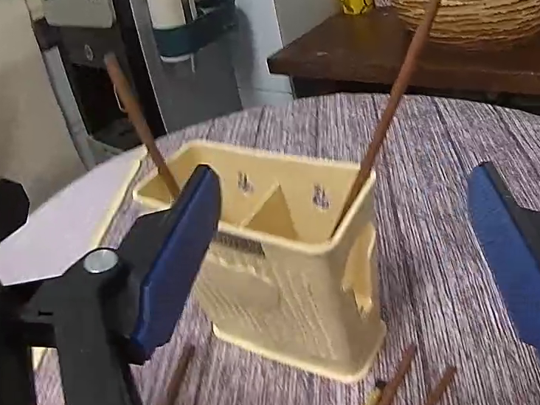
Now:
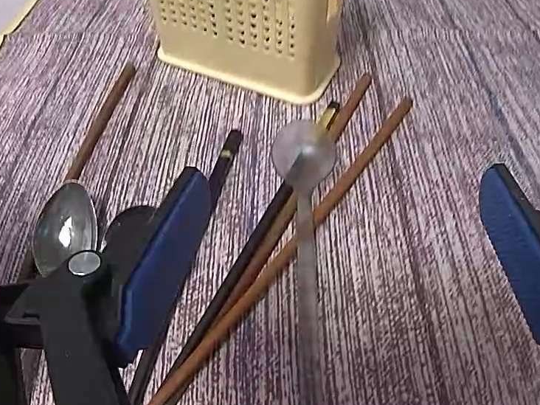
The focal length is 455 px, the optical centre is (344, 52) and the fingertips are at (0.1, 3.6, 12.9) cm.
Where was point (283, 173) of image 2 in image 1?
out of view
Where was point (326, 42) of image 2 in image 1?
[366, 337]
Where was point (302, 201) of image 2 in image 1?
out of view
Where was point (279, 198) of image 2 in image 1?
out of view
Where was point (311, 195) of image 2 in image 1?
out of view
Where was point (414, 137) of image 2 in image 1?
out of view
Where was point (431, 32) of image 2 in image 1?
[478, 276]
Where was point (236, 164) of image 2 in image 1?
out of view
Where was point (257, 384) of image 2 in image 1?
out of view
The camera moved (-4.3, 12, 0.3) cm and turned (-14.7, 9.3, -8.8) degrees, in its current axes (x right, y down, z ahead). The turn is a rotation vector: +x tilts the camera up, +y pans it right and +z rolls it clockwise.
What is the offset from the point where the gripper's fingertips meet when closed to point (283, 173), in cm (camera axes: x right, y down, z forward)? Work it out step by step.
In image 1: out of view, so can't triangulate
Depth: about 23.8 cm
Right of the camera: about -3.3 cm
Down from the camera: about 6.5 cm
Offset = (right, down, depth) - fingertips = (-3.3, 6.5, 23.8) - (0.1, 3.6, 12.9) = (-3.4, 2.9, 10.9) cm
Would closing now pinch that exact spot? no
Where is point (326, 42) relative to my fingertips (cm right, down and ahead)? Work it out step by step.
In image 1: (366, 337)
Lens distortion: too large to triangulate
Depth: about 29.5 cm
Right of the camera = (x - centre x) * depth / focal length = (326 - 344) * 29.5 / 455 = -1.2 cm
Down from the camera = (y - centre y) * depth / focal length = (42 - 52) * 29.5 / 455 = -0.6 cm
Offset = (right, down, depth) - fingertips = (-1.2, -0.6, 29.5) - (0.1, 3.6, 12.9) = (-1.3, -4.2, 16.6) cm
Would closing now pinch that exact spot? no
